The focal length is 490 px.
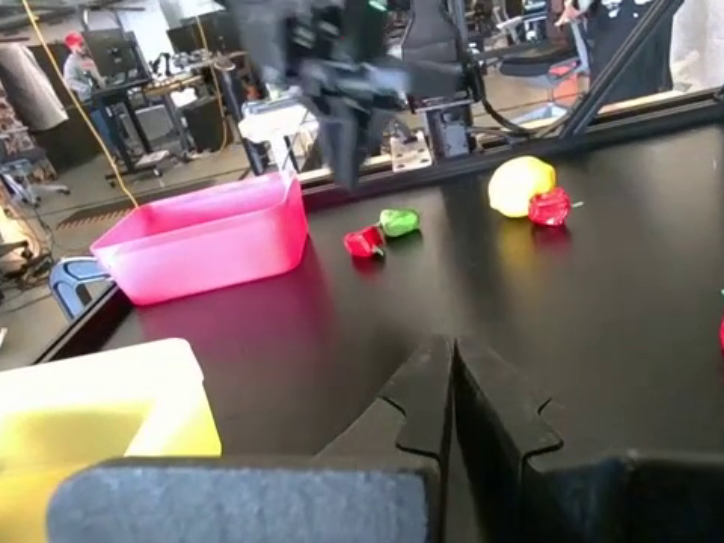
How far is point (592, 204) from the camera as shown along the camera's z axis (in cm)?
44.1

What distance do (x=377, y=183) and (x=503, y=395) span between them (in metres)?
0.557

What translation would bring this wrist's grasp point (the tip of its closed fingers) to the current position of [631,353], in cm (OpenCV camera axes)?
(13.1, 2.6, 15.3)

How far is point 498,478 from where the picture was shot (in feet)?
0.228

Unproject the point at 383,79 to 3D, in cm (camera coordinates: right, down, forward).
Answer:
(1.5, -12.3, 31.2)

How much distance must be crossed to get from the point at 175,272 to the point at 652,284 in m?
0.404

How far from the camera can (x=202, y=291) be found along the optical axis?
0.486 m

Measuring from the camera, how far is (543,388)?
0.256m

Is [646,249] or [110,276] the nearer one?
[646,249]

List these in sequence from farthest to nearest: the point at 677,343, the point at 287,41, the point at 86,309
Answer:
1. the point at 86,309
2. the point at 287,41
3. the point at 677,343

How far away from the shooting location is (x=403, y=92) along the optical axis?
310mm

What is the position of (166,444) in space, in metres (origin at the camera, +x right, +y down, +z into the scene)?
(-0.086, 0.077, 0.224)

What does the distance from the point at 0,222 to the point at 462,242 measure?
4338mm

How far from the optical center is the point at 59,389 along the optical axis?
0.933 feet

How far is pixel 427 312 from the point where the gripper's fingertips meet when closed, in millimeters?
247

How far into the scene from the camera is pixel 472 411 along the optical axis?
82 millimetres

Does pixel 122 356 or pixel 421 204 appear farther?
pixel 421 204

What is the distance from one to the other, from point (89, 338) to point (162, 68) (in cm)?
484.6

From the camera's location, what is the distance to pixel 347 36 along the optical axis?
0.344 m

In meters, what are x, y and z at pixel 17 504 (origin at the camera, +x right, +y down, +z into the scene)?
(-0.187, 0.127, 0.283)

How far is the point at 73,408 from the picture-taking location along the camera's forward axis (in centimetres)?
28.7

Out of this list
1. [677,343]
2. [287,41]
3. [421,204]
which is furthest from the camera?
[421,204]

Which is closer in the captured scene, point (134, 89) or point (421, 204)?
point (421, 204)

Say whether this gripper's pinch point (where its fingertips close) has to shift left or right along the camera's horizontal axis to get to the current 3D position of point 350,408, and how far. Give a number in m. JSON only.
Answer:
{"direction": "left", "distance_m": 0.027}

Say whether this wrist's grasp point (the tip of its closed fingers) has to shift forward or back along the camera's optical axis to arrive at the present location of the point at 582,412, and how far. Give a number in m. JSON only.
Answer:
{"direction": "forward", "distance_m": 0.127}

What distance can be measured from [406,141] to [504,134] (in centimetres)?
14.9

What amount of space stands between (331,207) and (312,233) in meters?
0.077
